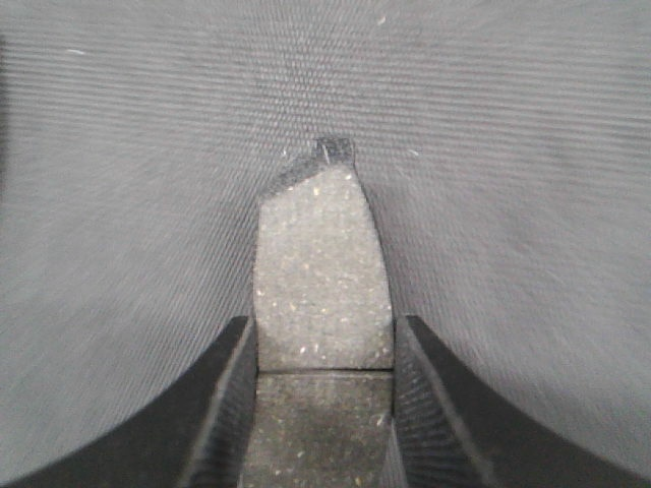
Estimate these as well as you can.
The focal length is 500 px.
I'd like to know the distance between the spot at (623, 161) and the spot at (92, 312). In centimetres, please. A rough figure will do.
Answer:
~17 centimetres
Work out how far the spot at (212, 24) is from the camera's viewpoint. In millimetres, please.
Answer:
~164 millimetres
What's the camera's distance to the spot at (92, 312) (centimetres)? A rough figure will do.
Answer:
~17 centimetres
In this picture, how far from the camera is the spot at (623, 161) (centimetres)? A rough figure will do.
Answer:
~14 centimetres
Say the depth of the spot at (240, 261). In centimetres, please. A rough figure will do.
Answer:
~16 centimetres
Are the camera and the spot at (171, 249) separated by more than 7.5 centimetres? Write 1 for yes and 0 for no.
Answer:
1
